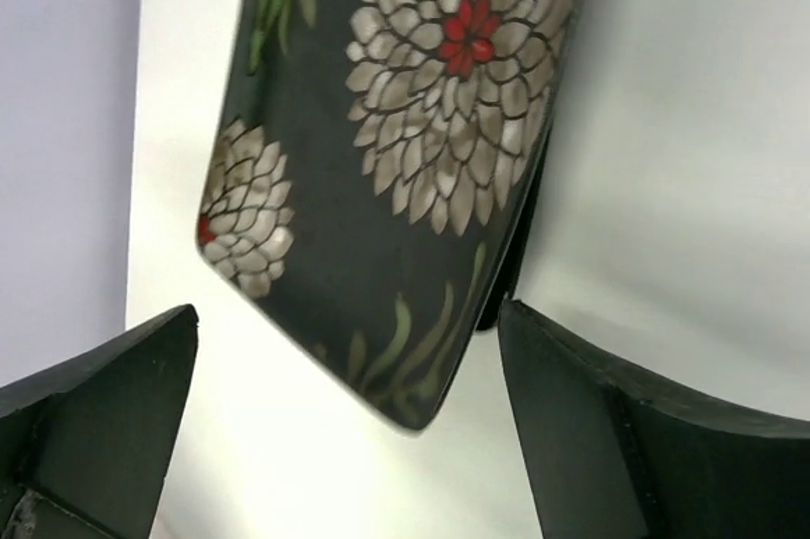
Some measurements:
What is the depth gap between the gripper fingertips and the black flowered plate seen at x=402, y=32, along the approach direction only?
About 0.122 meters
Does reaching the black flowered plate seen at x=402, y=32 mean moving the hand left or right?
Right
